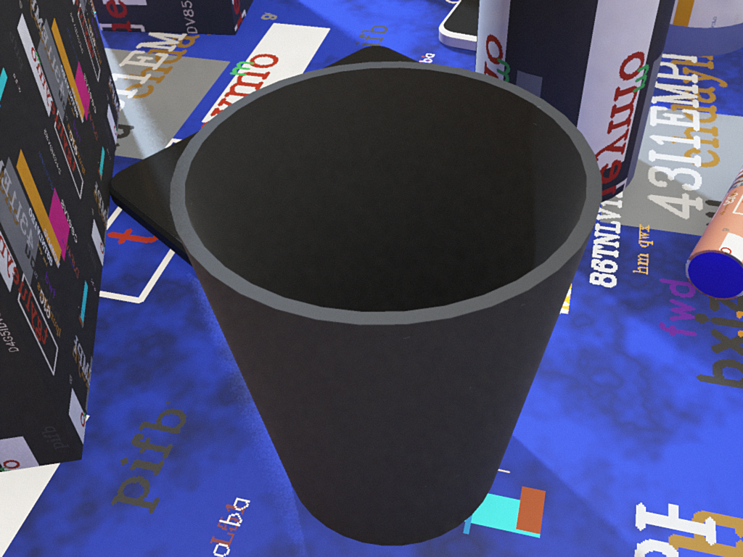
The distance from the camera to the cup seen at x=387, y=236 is 22.8 cm.
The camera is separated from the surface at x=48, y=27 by 26.9 cm.
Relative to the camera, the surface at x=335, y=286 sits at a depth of 23.4 cm.
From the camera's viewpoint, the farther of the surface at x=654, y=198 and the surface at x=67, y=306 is the surface at x=654, y=198.
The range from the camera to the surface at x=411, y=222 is 22.5 cm.
